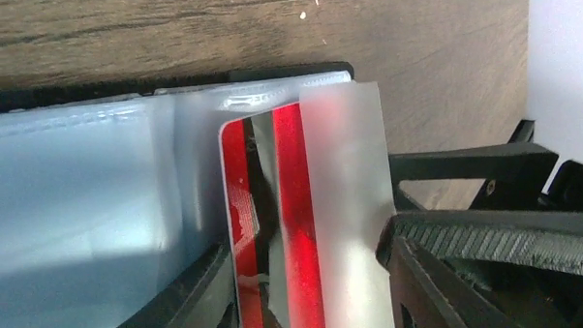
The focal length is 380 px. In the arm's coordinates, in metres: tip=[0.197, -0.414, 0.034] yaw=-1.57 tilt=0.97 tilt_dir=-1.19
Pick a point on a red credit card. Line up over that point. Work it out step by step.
Red credit card: pixel (263, 145)
Going straight down, the gripper lands at: (295, 255)
Offset right in the image: about -0.008 m
Offset up in the image: about 0.030 m
Image right, in the arm's axes = (cos(yaw), sin(yaw)) = (cos(-1.57), sin(-1.57)) = (0.001, -1.000)
Image up, in the arm's axes = (-sin(yaw), cos(yaw)) = (1.000, 0.001)
Move = offset right * image right + offset up * image up = -0.008 * (0.001, -1.000) + 0.030 * (1.000, 0.001) = (0.030, 0.008) m
Target = tip + move = (0.197, -0.414) + (0.030, 0.008) = (0.227, -0.406) m
Length of the move = sqrt(0.030^2 + 0.008^2) = 0.031 m
Lined up to begin with (within 0.02 m)? 0.031 >= 0.02, so no
